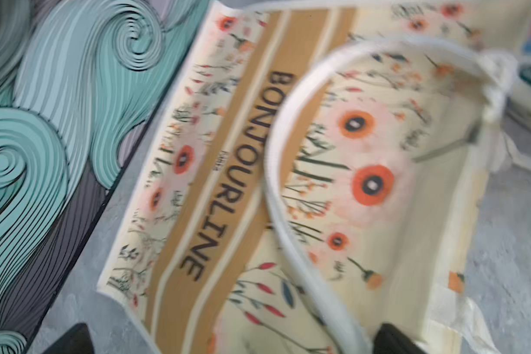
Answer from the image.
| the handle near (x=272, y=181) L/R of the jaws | right |
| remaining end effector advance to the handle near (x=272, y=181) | 6.0 inches |
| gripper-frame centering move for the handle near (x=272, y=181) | 1.4 inches to the right and 1.3 inches down |
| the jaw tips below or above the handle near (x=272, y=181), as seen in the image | below |
